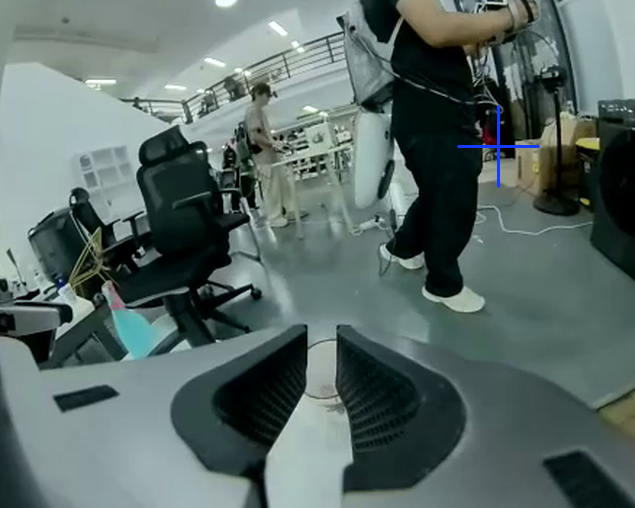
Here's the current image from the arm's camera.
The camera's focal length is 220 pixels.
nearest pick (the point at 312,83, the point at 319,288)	the point at 319,288
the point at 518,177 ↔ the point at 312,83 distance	5.09m
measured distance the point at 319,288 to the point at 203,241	0.72m
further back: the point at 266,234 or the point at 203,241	the point at 266,234
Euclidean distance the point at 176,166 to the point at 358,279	1.26m
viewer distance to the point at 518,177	1.69m
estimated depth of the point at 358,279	1.32m
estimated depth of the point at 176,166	1.06m
